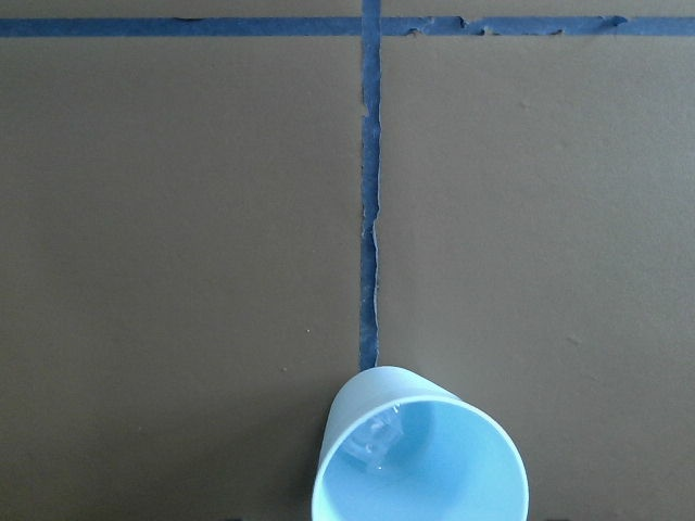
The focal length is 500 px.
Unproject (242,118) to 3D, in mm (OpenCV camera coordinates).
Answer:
(-55, -73, 262)

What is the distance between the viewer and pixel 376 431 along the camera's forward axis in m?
0.251

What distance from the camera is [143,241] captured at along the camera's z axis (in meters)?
0.262

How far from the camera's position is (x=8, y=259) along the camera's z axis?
0.863 ft

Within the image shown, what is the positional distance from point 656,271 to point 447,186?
0.383 feet

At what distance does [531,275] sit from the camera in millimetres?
260

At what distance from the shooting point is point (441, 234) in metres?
0.261

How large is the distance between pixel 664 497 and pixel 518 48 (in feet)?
0.804

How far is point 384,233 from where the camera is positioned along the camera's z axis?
0.261 m

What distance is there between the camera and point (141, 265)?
0.860 ft

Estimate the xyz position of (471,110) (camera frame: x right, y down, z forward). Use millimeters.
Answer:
(64, -77, 261)

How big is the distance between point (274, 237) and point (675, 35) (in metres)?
0.235

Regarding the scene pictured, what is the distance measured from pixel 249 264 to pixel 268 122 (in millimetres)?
75

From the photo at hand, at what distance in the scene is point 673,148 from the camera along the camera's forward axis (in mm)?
260

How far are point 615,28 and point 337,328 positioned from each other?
213mm

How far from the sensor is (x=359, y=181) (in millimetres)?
261

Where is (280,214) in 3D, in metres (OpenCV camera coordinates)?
(-0.036, -0.023, 0.262)

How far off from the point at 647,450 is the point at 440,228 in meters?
0.157
